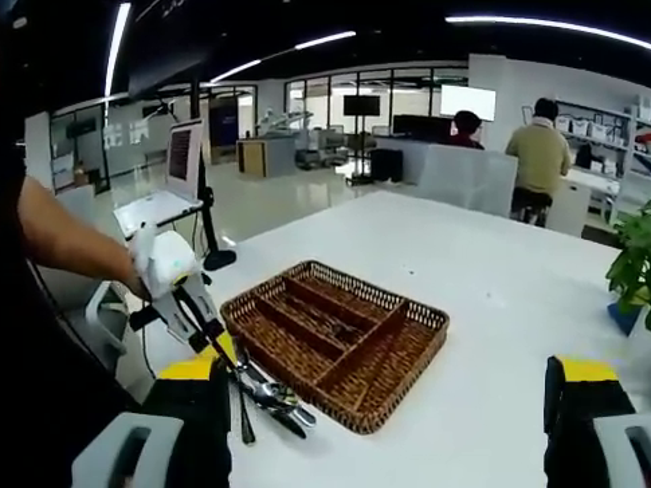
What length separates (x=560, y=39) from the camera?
2.308m

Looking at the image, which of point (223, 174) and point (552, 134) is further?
point (223, 174)

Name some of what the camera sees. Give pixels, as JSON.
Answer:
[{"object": "table", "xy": [474, 477]}]

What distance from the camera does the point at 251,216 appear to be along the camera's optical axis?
11.824 ft

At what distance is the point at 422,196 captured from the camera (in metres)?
1.301

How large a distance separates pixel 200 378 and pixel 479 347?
501 mm

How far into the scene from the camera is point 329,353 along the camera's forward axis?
17.34 inches

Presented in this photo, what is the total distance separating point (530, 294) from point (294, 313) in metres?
0.554

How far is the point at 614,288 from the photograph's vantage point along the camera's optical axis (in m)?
0.332

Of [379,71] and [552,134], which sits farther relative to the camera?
[379,71]

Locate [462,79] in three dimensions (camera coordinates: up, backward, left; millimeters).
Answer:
(3307, -4454, -2560)

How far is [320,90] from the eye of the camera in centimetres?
586.6

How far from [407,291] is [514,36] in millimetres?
4964

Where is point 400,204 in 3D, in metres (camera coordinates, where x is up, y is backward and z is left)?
(0.173, -1.185, -0.322)

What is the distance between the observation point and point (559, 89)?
120.23 inches

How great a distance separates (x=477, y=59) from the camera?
3877mm

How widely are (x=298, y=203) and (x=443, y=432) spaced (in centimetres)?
384.7
